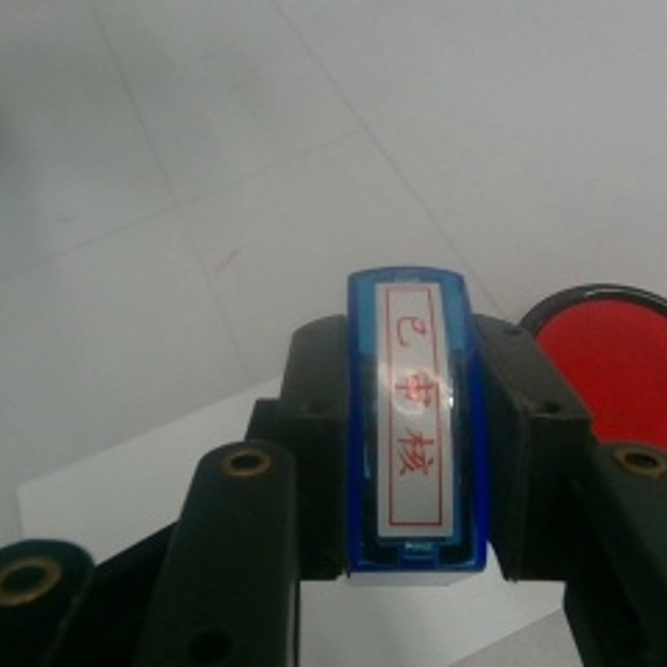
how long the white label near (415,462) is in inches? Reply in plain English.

About 1.5 inches, I think.

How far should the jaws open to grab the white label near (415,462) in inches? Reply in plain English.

I'd estimate 0.4 inches.

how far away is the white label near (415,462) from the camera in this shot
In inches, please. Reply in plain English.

Estimated at 3.4 inches.

